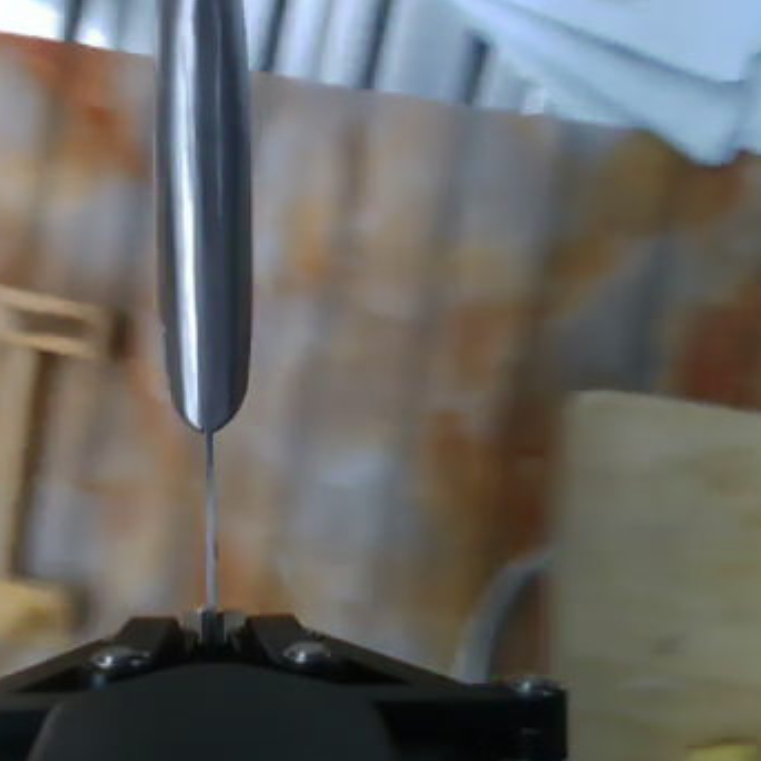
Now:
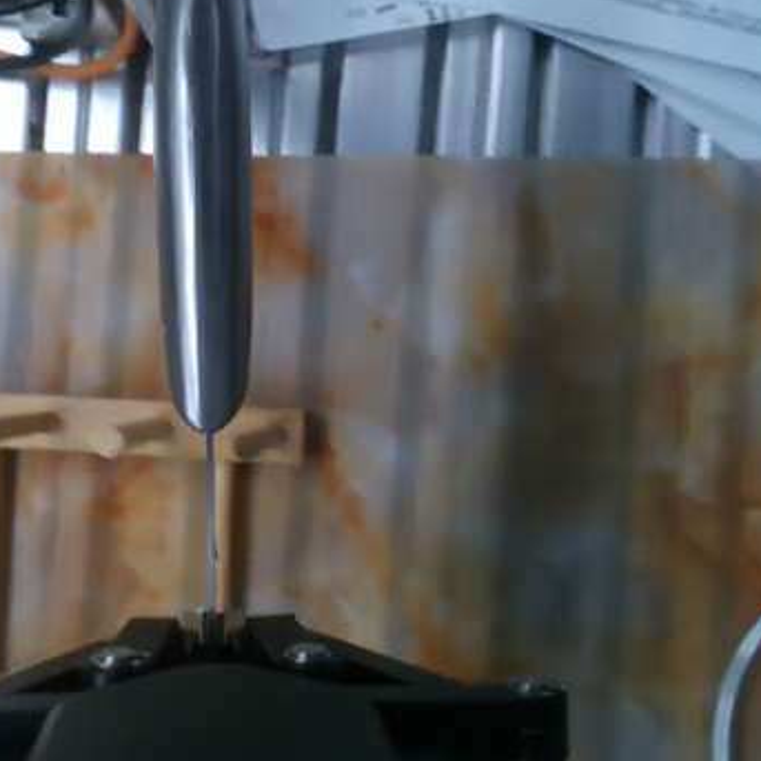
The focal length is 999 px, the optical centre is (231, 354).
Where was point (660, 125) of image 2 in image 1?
[496, 74]
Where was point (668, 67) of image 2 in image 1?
[510, 18]
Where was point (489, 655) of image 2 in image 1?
[265, 565]
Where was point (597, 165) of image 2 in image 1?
[428, 106]
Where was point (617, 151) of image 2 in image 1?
[448, 94]
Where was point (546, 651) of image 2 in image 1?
[312, 567]
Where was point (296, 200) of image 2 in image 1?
[134, 99]
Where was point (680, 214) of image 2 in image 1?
[501, 164]
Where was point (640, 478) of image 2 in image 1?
[423, 415]
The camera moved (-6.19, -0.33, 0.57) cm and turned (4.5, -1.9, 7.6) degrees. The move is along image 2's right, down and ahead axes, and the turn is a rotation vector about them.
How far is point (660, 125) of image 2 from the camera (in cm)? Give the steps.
Same point in image 1: (496, 74)
Lens distortion: small
Corrected for the turn = (496, 74) rotated by (-4.5, 1.9, -7.6) degrees = (492, 121)
Parallax in x = 492 - 660 = -168 px
Pixels from centre = 492 - 231 = 261 px
Depth = (focal length × move right - pixels from centre × move ahead) / parallax = (999 × (-6.19) - 261 × 0.57) / (-168) = (-6183.81 - 148.77) / (-168) = -6332.58 / (-168) = 37.7 cm
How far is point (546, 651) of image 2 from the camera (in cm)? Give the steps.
Same point in image 1: (312, 567)
Lens distortion: small
Corrected for the turn = (312, 567) rotated by (-4.5, 1.9, -7.6) degrees = (381, 636)
Parallax in x = 381 - 546 = -165 px
Pixels from centre = 381 - 231 = 150 px
Depth = (focal length × move right - pixels from centre × move ahead) / parallax = (999 × (-6.19) - 150 × 0.57) / (-165) = (-6183.81 - 85.5) / (-165) = -6269.31 / (-165) = 38.0 cm
